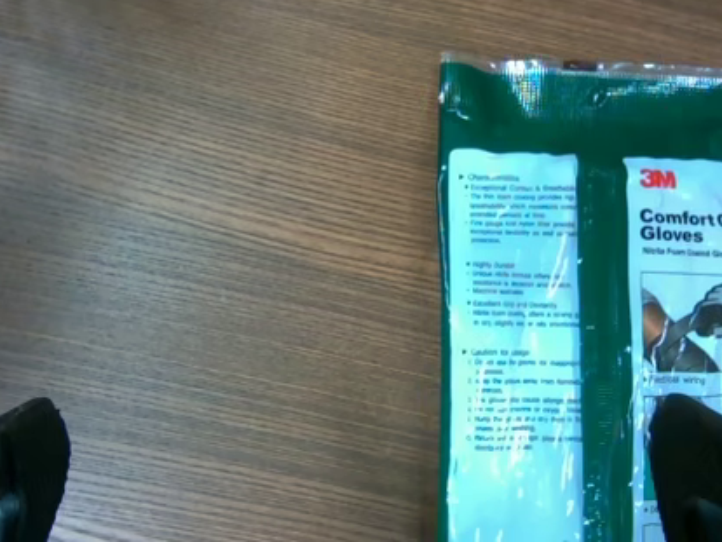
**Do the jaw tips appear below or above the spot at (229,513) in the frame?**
above

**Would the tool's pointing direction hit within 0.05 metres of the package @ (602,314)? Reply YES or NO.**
NO

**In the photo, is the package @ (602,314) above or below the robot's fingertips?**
above

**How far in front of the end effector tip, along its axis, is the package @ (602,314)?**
4.4 inches

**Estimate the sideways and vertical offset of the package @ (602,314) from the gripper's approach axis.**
right 3.7 inches / down 2.1 inches

